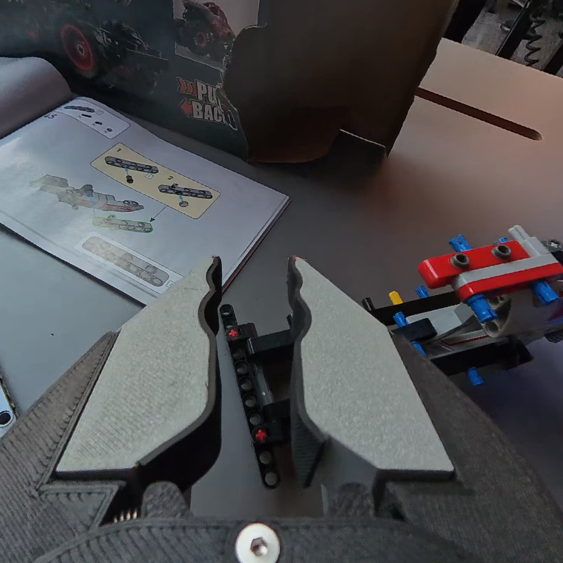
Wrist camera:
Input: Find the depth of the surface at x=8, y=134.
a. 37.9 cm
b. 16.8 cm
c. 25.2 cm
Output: c
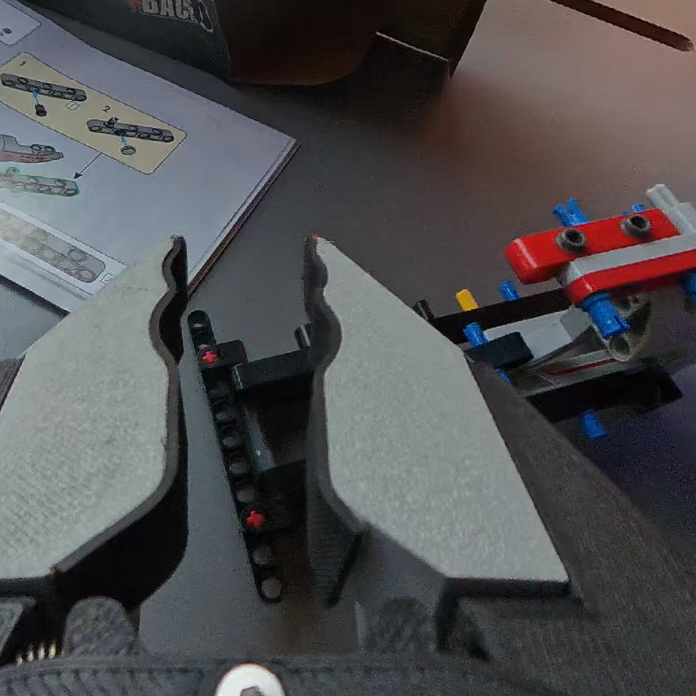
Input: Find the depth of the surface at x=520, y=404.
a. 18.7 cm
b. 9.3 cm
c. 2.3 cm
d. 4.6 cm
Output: b
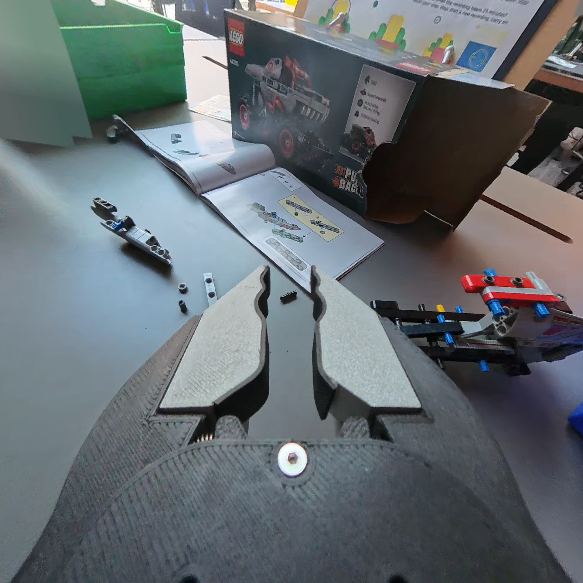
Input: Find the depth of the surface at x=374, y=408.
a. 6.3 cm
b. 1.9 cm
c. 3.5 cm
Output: a
